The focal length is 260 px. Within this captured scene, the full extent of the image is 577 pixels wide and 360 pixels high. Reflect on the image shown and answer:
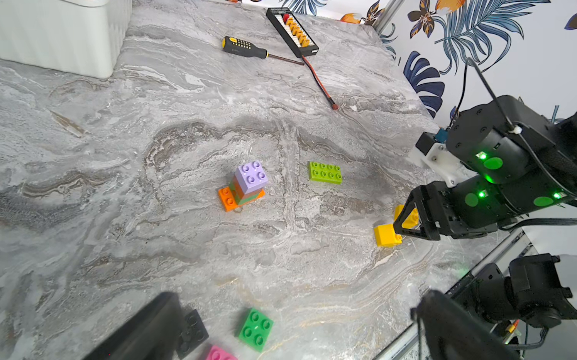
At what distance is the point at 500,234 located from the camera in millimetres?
612

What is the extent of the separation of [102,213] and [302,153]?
302 millimetres

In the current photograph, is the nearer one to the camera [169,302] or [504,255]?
[169,302]

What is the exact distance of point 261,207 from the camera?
1.323ft

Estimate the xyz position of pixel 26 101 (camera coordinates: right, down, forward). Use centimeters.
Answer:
(-33.1, -9.4, 34.0)

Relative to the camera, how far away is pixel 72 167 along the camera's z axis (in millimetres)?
331

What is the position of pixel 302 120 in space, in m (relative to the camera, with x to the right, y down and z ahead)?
(0.029, -0.114, 0.513)

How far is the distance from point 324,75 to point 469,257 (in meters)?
0.494

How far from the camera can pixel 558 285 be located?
0.360m

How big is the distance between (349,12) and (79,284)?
0.879m

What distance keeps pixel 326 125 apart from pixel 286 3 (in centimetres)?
37.6

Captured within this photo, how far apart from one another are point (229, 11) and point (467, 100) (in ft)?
2.269

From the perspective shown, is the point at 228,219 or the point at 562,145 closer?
the point at 562,145

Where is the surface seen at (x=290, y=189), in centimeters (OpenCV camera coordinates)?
(0.5, 1.3, 43.7)

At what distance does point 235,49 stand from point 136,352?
0.522m

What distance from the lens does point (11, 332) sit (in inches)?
10.24

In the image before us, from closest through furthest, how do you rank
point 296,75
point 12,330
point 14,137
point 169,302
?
point 169,302 → point 12,330 → point 14,137 → point 296,75

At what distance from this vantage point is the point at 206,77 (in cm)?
46.7

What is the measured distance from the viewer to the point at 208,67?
1.569 ft

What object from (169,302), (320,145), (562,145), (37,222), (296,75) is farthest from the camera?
(296,75)

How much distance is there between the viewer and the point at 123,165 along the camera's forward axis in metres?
0.353

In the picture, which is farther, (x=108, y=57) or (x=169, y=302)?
(x=108, y=57)

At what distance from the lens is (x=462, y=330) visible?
75 mm
